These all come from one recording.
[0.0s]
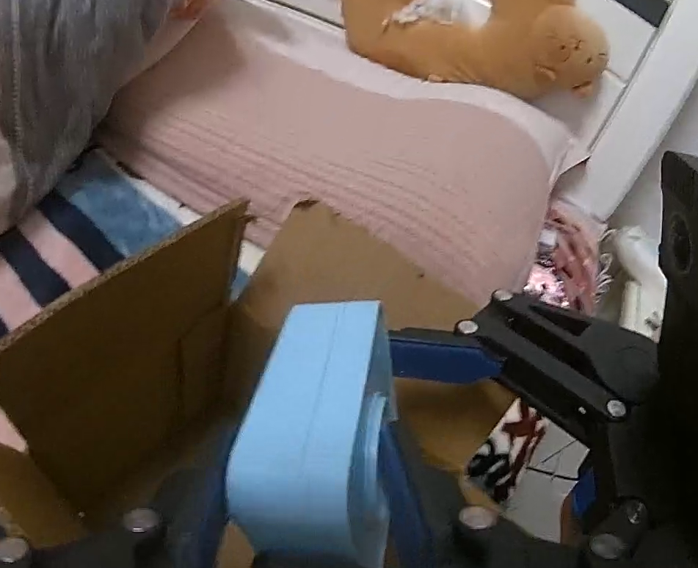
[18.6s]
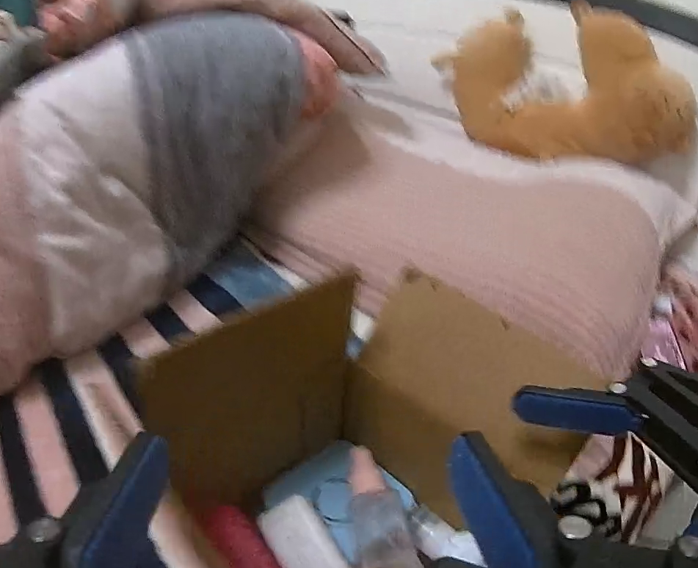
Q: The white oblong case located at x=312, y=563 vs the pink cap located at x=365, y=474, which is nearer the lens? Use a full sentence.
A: Of the white oblong case located at x=312, y=563 and the pink cap located at x=365, y=474, the lower depth value goes to the white oblong case.
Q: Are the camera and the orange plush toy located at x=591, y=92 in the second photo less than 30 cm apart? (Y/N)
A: N
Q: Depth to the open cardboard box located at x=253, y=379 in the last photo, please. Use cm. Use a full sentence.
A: The open cardboard box located at x=253, y=379 in the last photo lies at roughly 23.0 cm from the camera.
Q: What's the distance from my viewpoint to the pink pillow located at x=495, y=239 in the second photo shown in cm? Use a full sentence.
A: The distance from the camera to the pink pillow located at x=495, y=239 in the second photo shown is 45.4 cm.
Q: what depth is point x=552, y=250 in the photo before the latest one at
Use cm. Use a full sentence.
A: In camera coordinates, point x=552, y=250 in the photo before the latest one has a depth of 54.6 cm.
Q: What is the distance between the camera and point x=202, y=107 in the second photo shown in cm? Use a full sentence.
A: Point x=202, y=107 in the second photo shown is at a depth of 42.9 cm.
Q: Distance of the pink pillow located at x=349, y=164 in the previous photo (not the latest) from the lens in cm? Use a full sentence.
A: The pink pillow located at x=349, y=164 in the previous photo (not the latest) lies at roughly 42.2 cm from the camera.
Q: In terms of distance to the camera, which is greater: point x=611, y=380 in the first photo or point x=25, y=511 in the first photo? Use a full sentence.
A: For point x=611, y=380 in the first photo versus point x=25, y=511 in the first photo, the deeper object is point x=611, y=380 in the first photo.
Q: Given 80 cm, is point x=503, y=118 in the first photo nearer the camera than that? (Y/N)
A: Y
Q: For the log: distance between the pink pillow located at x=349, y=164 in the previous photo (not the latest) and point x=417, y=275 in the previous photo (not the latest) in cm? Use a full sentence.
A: The pink pillow located at x=349, y=164 in the previous photo (not the latest) and point x=417, y=275 in the previous photo (not the latest) are 23.2 cm apart.
